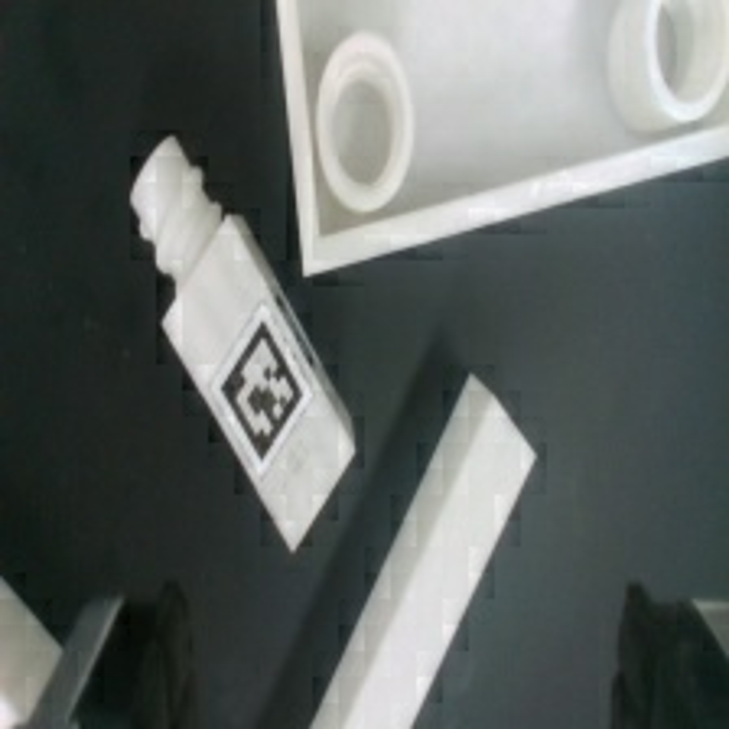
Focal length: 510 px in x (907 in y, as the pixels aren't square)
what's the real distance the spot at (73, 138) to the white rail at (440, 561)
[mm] About 160 mm.
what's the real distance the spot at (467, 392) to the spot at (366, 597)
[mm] About 64 mm.
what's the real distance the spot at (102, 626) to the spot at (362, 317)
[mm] About 139 mm.
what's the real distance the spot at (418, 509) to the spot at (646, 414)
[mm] About 100 mm.
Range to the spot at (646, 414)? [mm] About 218 mm.
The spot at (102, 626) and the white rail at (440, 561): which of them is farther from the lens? The white rail at (440, 561).
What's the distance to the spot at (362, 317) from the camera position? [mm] About 204 mm.
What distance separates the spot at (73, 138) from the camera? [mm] About 189 mm.
